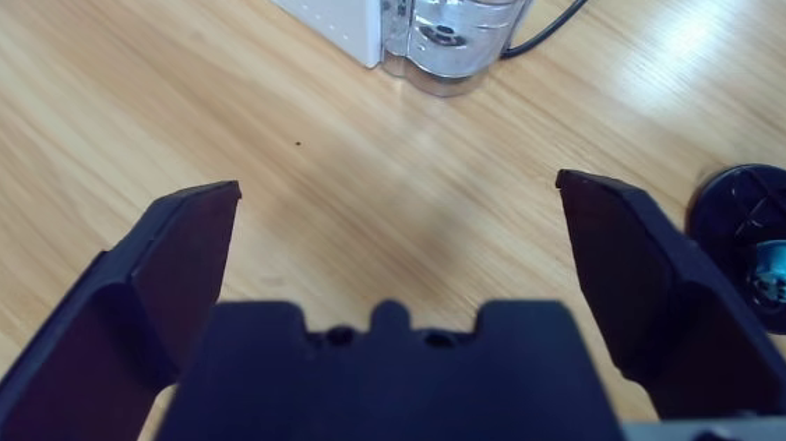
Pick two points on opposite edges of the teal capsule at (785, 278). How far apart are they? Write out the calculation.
True span ≈ 3.5 cm
Opposite edges: (785, 240), (785, 303)
Apparent span = 303 − 240 = 63 px
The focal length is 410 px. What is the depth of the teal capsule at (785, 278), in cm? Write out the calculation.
Depth = focal length × true span / apparent span = 410 × 3.5 / 63 = 22.8 cm
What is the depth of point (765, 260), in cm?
23.4
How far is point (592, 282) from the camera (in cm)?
9.9
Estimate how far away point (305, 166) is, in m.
0.274
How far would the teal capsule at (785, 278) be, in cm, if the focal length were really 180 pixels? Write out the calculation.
Depth = focal length × true span / apparent span = 180 × 3.5 / 63 = 10.0 cm
